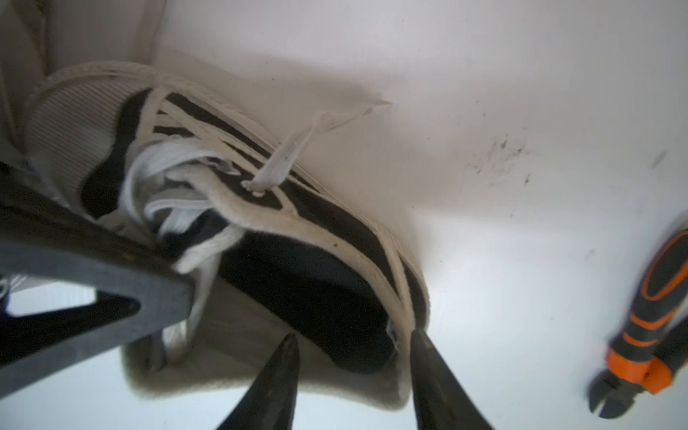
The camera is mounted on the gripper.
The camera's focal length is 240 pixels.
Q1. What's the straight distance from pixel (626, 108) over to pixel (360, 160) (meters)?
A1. Somewhere around 0.191 meters.

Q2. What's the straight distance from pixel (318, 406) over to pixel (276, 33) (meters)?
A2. Somewhere around 0.260 meters.

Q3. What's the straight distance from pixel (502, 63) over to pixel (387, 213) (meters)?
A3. Somewhere around 0.119 meters.

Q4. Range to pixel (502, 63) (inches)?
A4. Pixel (502, 63) sits about 6.3 inches away.

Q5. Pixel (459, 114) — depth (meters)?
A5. About 0.164 meters.

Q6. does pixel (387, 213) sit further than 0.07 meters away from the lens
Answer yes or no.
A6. yes

